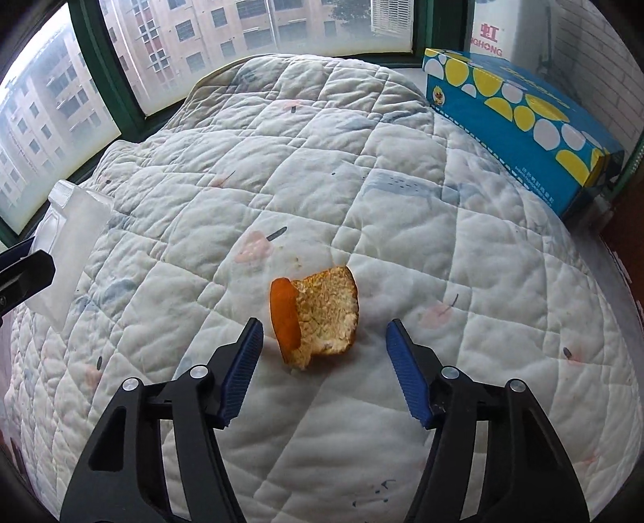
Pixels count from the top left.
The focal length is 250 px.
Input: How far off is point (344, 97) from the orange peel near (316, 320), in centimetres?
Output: 25.9cm
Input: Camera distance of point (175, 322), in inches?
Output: 5.3in
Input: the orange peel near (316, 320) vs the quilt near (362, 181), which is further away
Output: the quilt
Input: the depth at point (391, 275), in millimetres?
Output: 136mm
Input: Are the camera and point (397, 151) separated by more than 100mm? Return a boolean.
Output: true
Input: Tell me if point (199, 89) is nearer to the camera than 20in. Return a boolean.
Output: true
